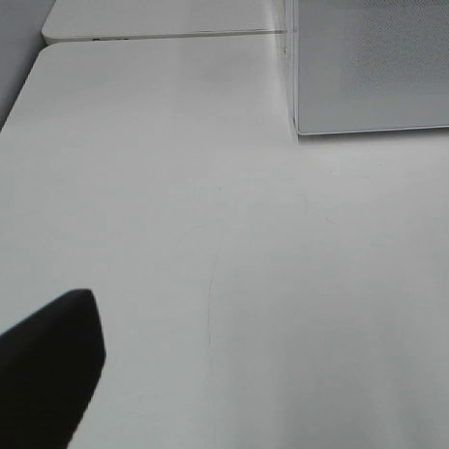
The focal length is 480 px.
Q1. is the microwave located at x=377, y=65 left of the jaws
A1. No

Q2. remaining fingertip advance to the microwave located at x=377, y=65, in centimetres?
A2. Approximately 38.7 centimetres.

